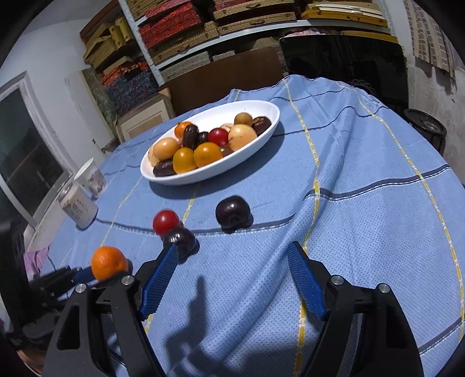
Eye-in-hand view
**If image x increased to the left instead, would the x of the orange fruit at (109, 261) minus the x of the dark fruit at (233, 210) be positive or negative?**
positive

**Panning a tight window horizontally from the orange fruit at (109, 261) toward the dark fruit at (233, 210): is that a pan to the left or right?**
right

